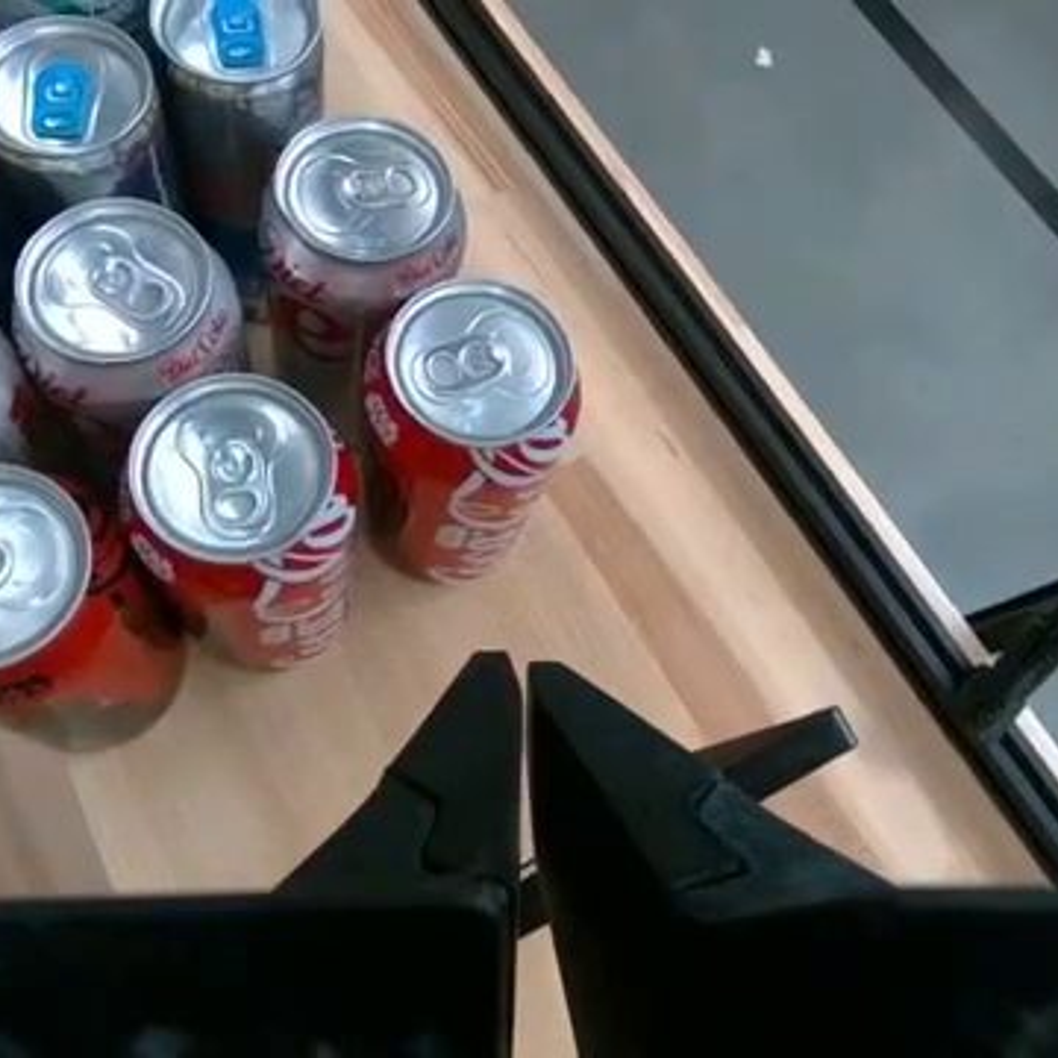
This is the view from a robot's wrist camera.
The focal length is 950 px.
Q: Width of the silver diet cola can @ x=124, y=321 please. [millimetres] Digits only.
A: 61
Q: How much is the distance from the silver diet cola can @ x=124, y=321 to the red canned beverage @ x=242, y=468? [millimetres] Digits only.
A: 55
